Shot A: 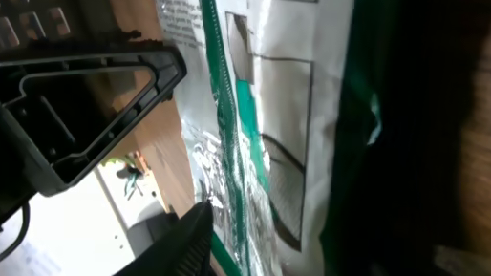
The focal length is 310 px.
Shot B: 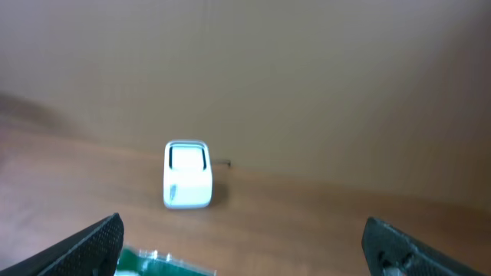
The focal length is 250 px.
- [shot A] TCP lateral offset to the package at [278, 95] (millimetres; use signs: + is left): -1
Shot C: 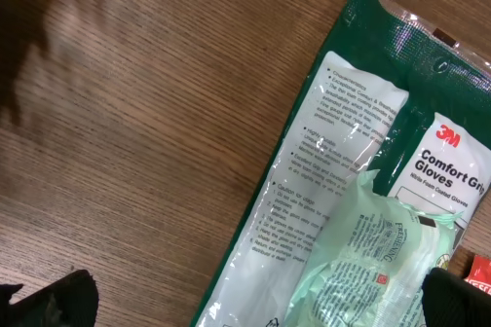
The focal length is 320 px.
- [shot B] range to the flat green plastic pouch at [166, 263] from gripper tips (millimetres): 295
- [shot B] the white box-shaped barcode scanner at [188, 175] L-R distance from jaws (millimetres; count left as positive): 103
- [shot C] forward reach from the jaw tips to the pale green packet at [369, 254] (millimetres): 49
